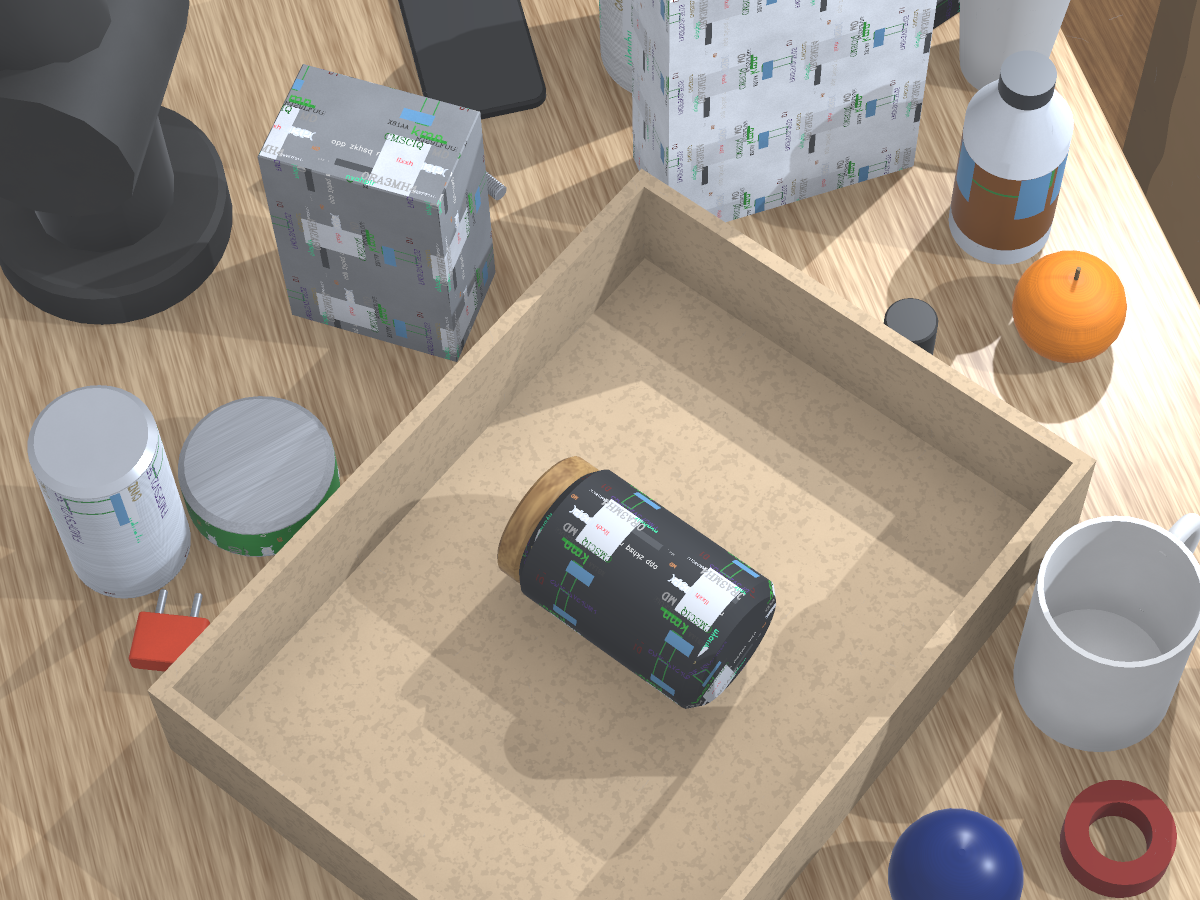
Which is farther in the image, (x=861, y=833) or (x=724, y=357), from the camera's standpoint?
(x=724, y=357)

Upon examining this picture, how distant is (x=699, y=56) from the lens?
4.738 feet

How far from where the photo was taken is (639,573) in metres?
1.392

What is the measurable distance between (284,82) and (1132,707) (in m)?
0.634

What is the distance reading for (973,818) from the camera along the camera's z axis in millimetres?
1349

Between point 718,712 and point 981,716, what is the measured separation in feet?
0.452

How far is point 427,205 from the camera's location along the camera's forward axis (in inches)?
55.71

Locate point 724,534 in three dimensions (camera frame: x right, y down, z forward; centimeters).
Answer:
(6.8, 4.6, 149.0)

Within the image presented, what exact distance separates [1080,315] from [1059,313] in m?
0.011

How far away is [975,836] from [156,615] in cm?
44.8

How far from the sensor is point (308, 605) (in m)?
1.458

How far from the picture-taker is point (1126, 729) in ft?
4.610

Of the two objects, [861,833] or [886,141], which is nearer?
[861,833]

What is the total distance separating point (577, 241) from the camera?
4.915ft

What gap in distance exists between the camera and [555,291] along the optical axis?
149.4cm

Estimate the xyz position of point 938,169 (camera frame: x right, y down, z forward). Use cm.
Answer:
(19.8, -16.4, 160.7)

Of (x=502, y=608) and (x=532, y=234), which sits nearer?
(x=502, y=608)
